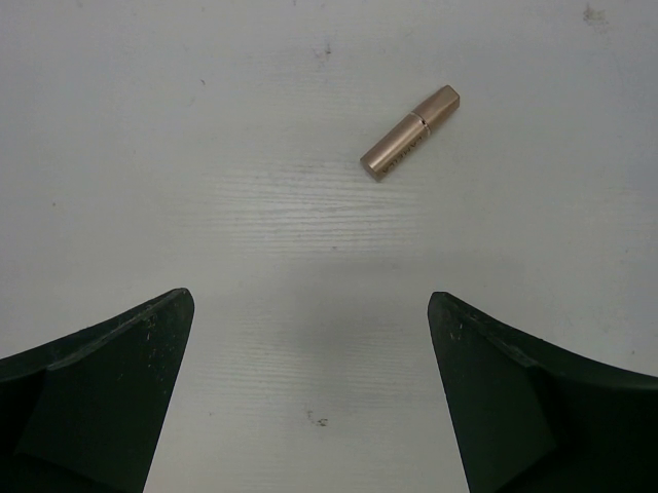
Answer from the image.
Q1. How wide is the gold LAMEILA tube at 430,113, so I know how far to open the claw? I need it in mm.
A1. Approximately 19 mm.

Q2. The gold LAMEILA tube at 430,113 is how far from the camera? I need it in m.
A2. Approximately 0.274 m.

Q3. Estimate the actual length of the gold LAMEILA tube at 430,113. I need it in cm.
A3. It's about 8.2 cm long.

